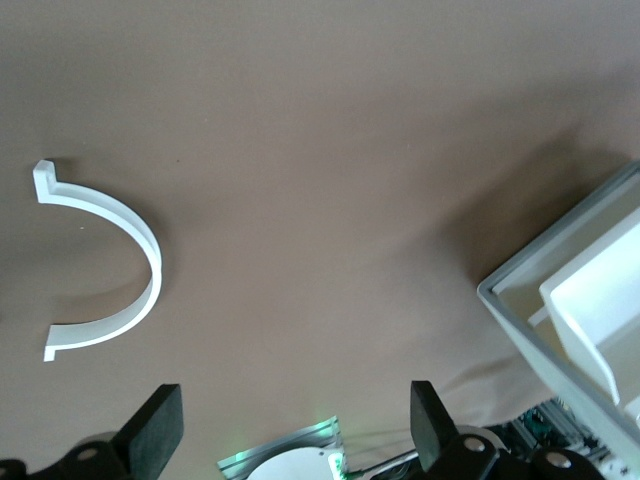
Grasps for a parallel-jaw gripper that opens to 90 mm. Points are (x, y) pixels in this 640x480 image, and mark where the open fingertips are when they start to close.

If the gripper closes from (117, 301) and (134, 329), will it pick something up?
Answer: Yes

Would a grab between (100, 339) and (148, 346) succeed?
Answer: No

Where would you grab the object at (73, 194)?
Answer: [[140, 271], [172, 272]]

